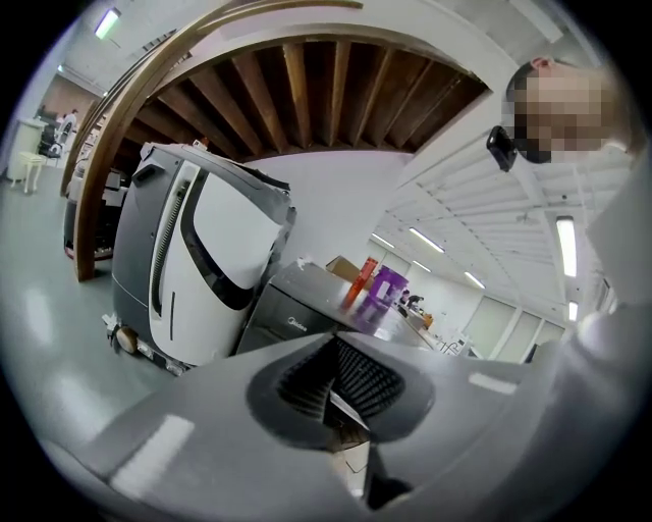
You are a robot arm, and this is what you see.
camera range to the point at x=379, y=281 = 72.5 cm
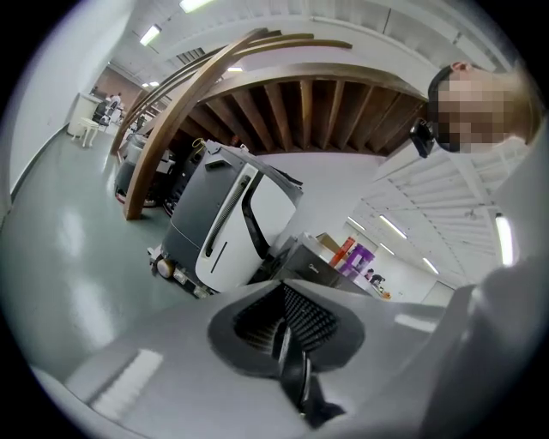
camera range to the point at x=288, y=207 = 72.3 cm
